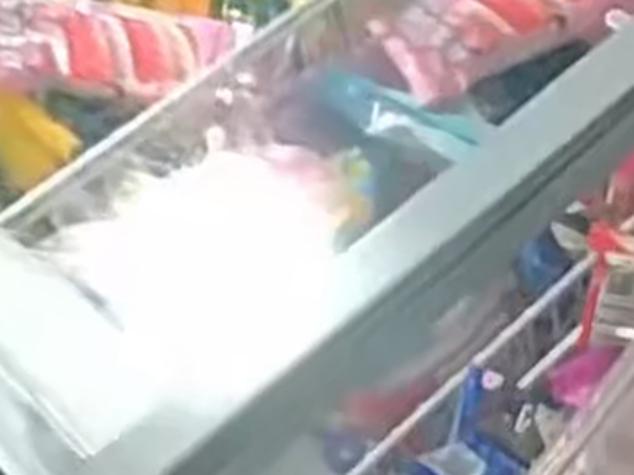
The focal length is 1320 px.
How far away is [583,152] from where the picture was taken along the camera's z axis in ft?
1.929

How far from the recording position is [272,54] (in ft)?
2.909

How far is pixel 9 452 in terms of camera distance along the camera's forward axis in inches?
22.13

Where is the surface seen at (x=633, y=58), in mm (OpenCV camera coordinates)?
(143, -82, 595)

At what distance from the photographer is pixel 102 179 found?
0.823 meters

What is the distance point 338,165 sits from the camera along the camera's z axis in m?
0.826

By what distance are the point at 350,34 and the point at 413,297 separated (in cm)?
37.2

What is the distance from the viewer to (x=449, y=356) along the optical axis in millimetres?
713

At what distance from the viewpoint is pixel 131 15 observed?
3.031 ft

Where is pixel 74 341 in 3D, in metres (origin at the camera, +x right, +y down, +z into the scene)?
(-0.108, 0.049, 0.632)

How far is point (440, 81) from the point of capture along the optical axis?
848 mm

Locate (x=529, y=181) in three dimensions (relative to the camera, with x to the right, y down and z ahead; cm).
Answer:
(9.3, -2.5, 58.1)

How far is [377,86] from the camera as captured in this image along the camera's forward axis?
2.827 ft
